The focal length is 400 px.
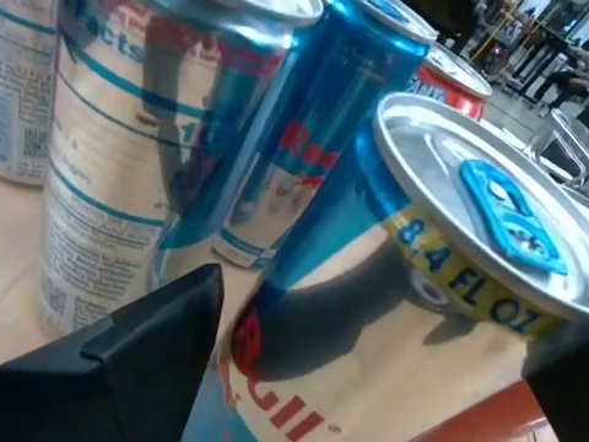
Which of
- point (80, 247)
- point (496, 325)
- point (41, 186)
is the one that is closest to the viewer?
point (496, 325)

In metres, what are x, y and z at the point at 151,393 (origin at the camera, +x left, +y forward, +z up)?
(0.026, 0.074, -0.031)

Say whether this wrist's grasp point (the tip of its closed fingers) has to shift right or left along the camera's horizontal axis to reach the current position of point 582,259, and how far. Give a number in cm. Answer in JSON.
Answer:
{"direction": "right", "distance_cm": 3.9}

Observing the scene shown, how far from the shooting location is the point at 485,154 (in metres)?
0.087

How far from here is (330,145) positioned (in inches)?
6.03

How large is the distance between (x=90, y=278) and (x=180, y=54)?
78 mm

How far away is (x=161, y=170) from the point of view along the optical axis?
0.106m

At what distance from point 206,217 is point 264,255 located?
0.076 meters

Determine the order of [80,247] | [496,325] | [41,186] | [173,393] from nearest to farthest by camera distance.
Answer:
[496,325] → [173,393] → [80,247] → [41,186]

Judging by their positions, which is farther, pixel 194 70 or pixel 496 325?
pixel 194 70

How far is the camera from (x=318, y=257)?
0.073m

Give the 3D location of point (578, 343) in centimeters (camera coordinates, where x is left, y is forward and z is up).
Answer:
(-5.5, 7.3, -2.4)

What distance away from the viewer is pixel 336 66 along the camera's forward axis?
0.133 meters

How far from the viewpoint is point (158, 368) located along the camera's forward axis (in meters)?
0.076

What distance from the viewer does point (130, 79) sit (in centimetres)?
9.1

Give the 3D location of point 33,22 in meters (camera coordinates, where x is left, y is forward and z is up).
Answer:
(0.096, 0.152, 0.073)

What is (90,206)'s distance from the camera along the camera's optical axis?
111 mm

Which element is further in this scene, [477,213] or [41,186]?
[41,186]

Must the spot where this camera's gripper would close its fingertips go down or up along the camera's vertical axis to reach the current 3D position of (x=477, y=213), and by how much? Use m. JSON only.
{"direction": "up", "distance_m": 0.020}

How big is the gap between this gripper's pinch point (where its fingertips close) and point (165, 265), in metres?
0.063

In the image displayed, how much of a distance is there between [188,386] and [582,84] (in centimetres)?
474.7

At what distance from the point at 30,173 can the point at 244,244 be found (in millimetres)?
104

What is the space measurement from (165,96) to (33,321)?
113 mm

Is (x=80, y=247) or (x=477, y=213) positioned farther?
(x=80, y=247)

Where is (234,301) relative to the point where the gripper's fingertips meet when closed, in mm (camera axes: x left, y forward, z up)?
(46, 88, -20)

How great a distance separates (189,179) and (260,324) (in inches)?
1.85

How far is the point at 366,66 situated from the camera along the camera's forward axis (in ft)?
0.437
